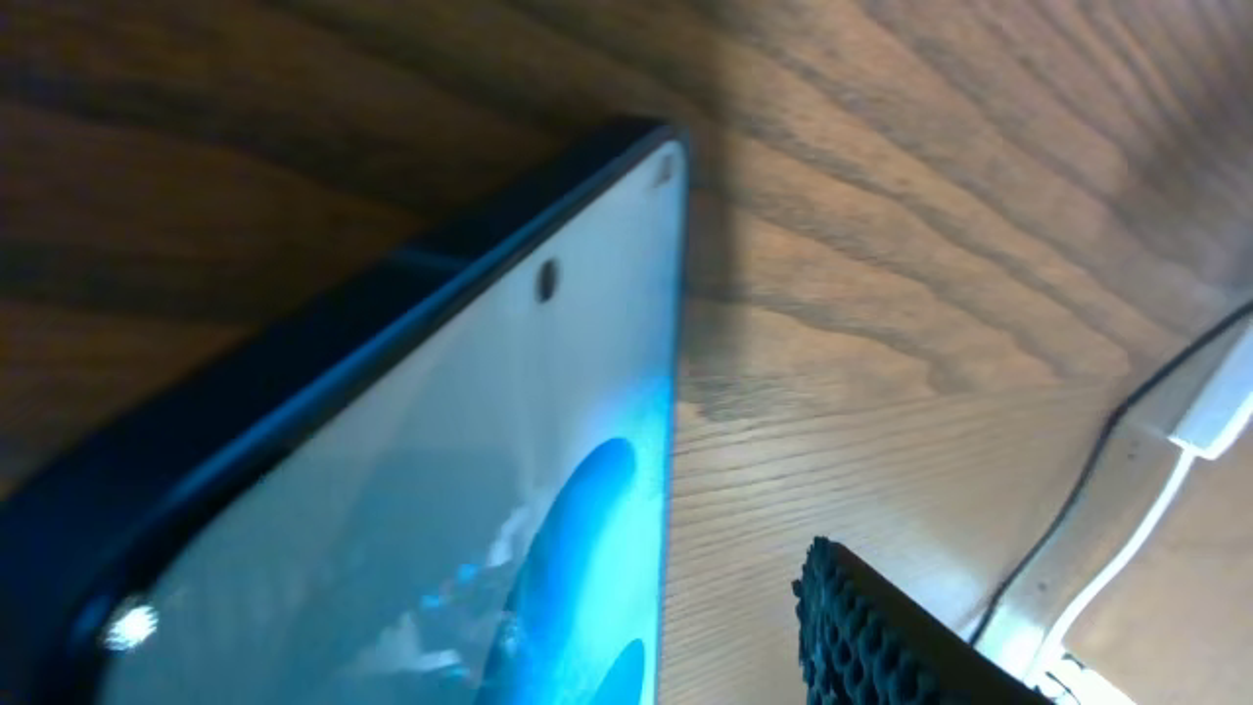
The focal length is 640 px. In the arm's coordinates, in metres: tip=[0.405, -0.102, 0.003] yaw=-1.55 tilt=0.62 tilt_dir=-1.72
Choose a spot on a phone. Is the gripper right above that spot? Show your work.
Phone: pixel (359, 525)
Where the gripper would land: (600, 548)
Offset right in the picture ~ -0.032 m
Offset up in the picture ~ 0.030 m
Picture right, in the arm's axes = (cos(yaw), sin(yaw)) = (cos(-1.55), sin(-1.55)) = (0.021, -1.000)
Picture up, in the arm's axes = (-sin(yaw), cos(yaw)) = (1.000, 0.021)
Move = offset right * picture right + offset up * picture up = -0.032 * (0.021, -1.000) + 0.030 * (1.000, 0.021) = (0.029, 0.033) m
New position = tip + move = (0.405, -0.102) + (0.029, 0.033) = (0.434, -0.069) m
Length of the move = sqrt(0.029**2 + 0.033**2) = 0.044 m
Lined up (within 0.02 m)? 0.044 >= 0.02, so no
